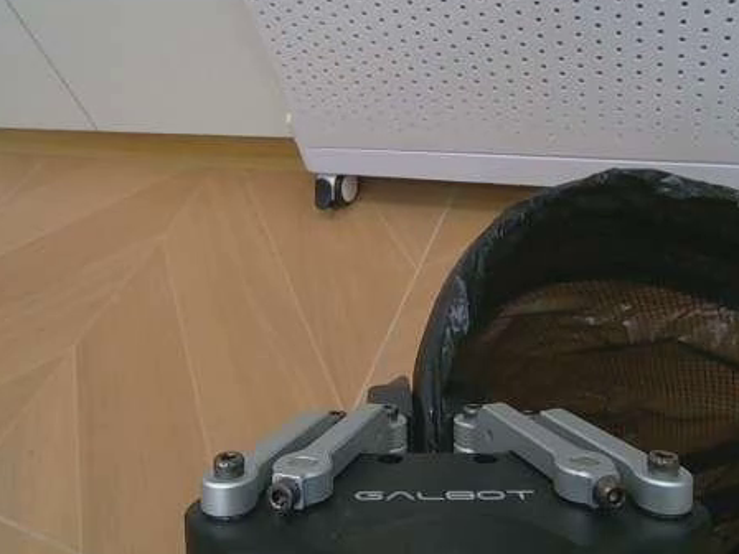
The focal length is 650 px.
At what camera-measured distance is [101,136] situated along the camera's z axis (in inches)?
47.15

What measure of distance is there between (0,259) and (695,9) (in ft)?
3.280

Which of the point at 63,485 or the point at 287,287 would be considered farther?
the point at 287,287

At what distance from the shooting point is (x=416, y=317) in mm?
718

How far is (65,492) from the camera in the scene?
696mm

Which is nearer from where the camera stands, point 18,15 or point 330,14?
point 330,14

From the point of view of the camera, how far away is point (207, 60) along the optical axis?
83.0 cm

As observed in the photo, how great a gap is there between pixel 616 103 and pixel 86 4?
0.674 meters

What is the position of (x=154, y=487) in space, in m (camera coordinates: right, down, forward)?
(-0.216, 0.211, 0.669)

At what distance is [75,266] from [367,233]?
44.6cm

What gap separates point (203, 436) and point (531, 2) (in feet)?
1.747

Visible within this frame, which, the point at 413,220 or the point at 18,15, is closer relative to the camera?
the point at 413,220

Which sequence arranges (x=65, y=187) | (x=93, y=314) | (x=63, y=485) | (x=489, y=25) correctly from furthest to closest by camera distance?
(x=65, y=187) > (x=93, y=314) > (x=63, y=485) > (x=489, y=25)

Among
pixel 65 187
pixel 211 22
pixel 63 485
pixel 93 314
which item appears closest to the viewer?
pixel 63 485

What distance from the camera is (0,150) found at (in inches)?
50.26

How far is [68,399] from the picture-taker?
0.783 metres

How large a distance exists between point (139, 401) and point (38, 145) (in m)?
0.730

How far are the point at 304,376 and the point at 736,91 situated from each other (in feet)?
1.631

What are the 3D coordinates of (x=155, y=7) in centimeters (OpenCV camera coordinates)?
(-26.4, -33.4, 79.5)

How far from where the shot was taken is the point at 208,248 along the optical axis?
89.5 centimetres

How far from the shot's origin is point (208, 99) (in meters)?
0.887

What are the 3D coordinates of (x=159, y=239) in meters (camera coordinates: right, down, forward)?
(-0.302, -0.054, 0.942)

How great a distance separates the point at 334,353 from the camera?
71.5 centimetres
